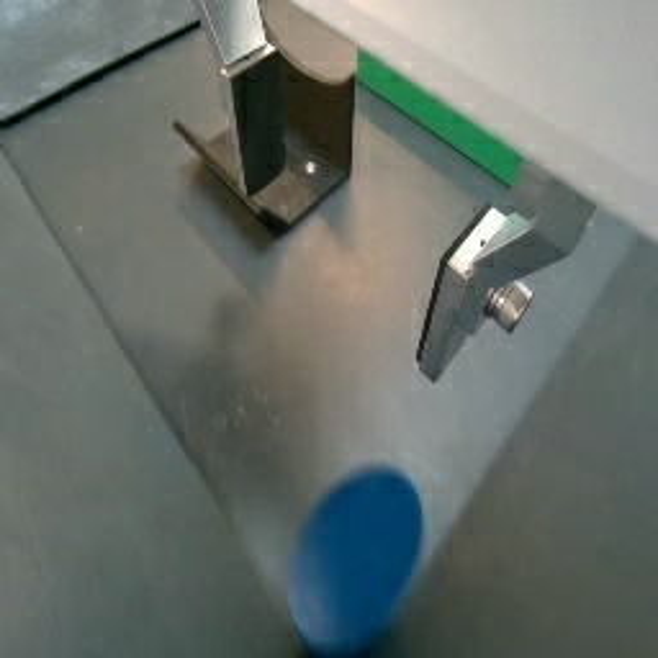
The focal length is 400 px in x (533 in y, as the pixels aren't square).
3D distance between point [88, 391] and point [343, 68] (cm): 37
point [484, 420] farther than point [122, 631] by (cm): 10
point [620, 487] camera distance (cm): 18
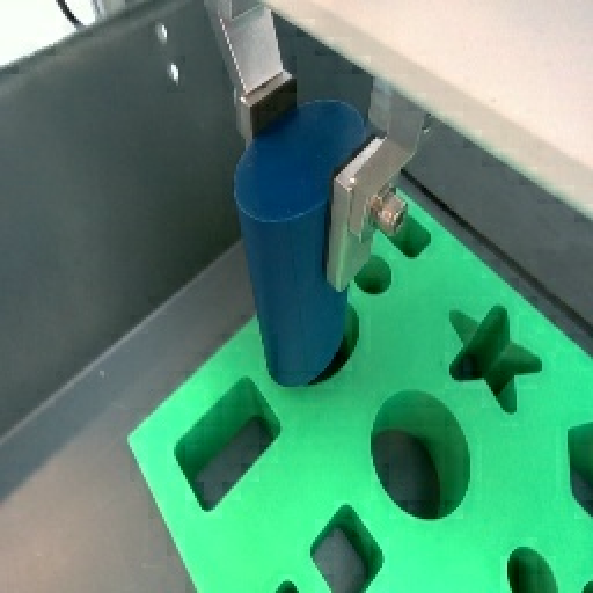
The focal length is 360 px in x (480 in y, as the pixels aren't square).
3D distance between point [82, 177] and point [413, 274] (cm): 22
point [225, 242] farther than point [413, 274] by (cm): 7
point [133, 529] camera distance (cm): 22
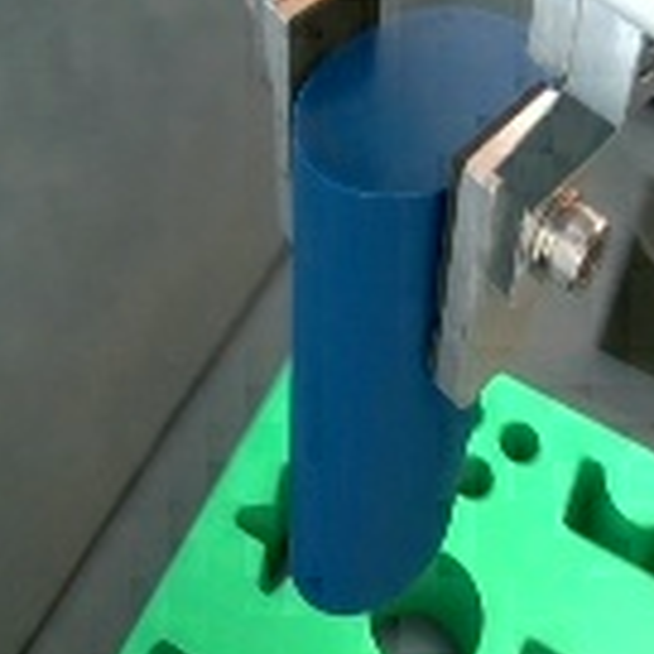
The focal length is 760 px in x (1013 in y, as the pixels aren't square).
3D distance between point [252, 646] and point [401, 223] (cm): 24
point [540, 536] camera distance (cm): 36
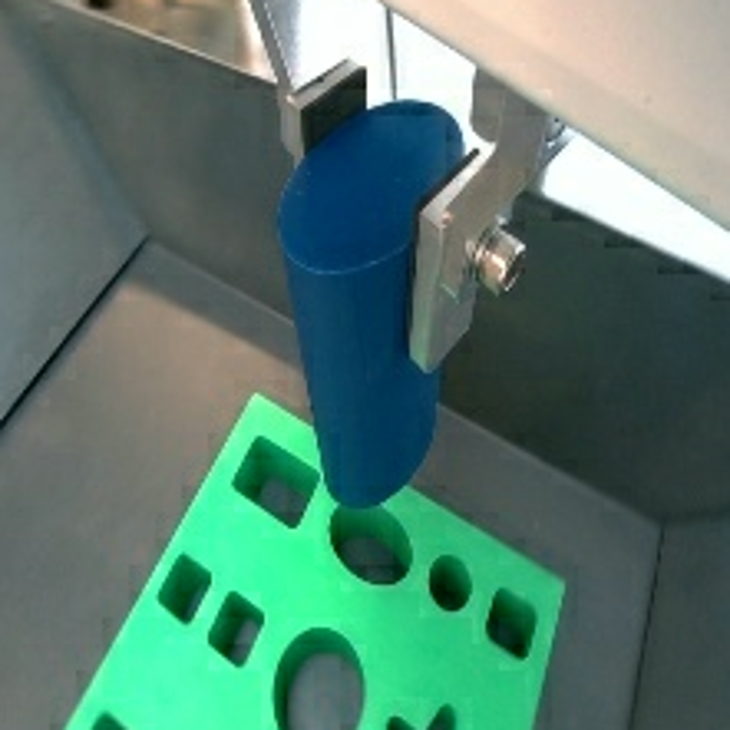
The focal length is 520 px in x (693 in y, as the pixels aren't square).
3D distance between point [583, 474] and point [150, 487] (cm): 33
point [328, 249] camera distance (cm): 13
